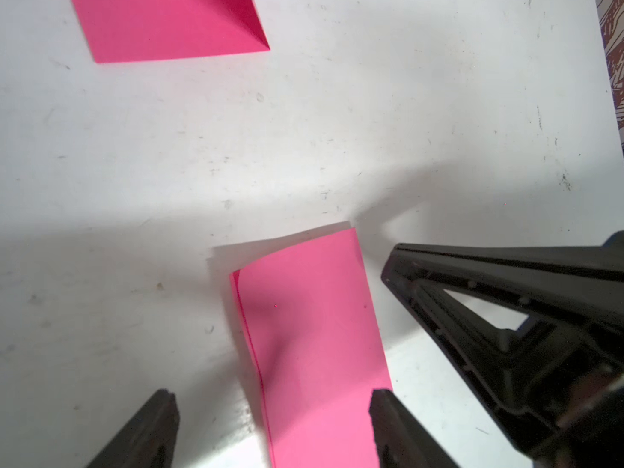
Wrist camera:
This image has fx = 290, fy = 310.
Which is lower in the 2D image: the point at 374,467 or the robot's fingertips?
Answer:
the point at 374,467
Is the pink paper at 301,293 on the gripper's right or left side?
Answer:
right
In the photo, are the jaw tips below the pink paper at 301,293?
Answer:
yes
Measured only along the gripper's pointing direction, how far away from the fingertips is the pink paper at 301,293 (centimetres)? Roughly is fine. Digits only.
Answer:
5
